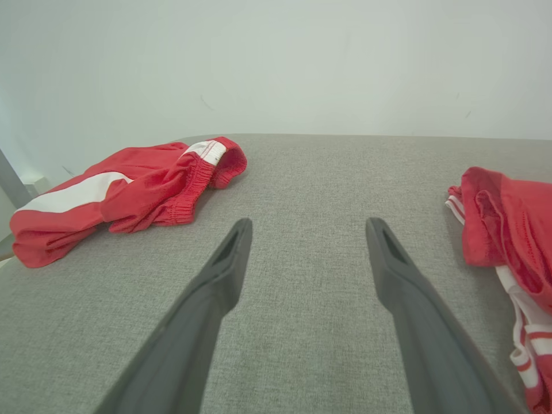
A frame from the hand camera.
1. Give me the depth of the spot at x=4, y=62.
72.0 centimeters.
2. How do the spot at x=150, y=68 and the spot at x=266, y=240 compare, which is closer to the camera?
The spot at x=266, y=240 is the nearer one.
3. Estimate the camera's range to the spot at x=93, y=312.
Approximately 22.4 centimeters.
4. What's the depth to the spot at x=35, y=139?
Approximately 81.7 centimeters.
